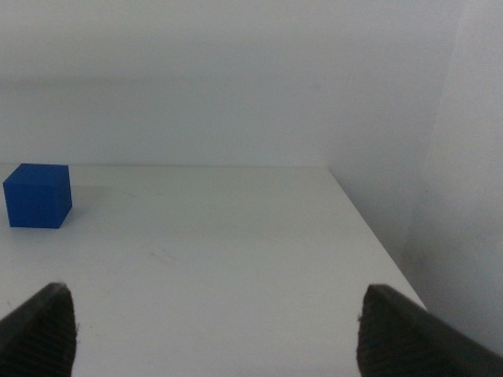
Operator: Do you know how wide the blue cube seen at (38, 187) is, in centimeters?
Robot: Somewhere near 6.8 cm.
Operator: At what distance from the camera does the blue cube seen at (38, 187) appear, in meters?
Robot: Roughly 0.476 m from the viewpoint.
